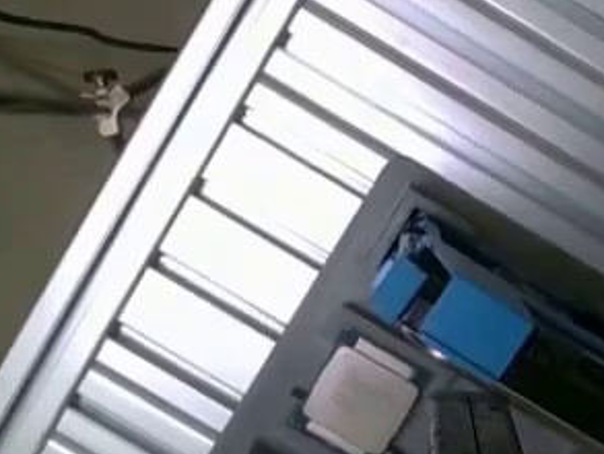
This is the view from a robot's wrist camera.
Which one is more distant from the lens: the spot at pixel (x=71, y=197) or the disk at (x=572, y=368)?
the spot at pixel (x=71, y=197)
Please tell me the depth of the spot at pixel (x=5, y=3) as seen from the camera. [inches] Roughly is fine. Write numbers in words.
forty-seven inches
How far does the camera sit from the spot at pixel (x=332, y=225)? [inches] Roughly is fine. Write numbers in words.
fifteen inches
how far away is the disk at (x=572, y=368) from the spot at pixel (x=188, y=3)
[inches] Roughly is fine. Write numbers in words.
forty inches
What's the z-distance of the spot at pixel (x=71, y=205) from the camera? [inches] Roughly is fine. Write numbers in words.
forty-eight inches
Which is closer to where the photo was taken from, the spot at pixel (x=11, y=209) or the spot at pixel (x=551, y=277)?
the spot at pixel (x=551, y=277)
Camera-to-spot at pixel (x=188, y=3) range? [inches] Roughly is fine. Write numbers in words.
forty-six inches
